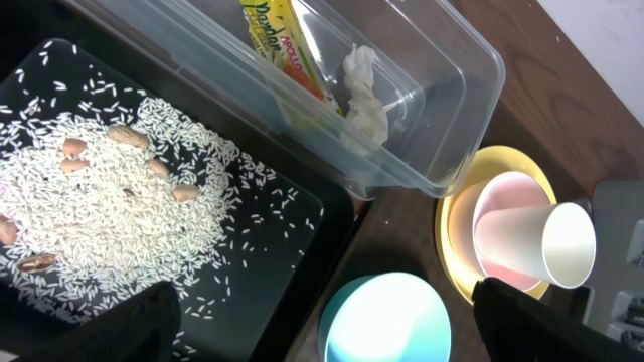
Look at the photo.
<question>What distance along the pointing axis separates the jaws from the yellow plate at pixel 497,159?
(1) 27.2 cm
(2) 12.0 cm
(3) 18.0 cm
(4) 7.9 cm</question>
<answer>1</answer>
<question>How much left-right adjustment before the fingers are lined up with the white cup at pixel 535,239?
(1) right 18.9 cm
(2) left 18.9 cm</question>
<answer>1</answer>
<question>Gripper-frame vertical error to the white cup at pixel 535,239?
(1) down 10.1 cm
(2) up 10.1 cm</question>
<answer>1</answer>
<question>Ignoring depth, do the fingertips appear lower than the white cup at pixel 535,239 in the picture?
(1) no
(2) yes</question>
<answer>2</answer>
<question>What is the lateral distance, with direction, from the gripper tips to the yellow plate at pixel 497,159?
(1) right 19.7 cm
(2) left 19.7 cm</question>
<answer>1</answer>
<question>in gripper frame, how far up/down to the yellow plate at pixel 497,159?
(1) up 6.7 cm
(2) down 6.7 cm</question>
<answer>2</answer>
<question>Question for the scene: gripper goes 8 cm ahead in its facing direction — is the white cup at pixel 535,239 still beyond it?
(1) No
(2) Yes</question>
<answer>2</answer>
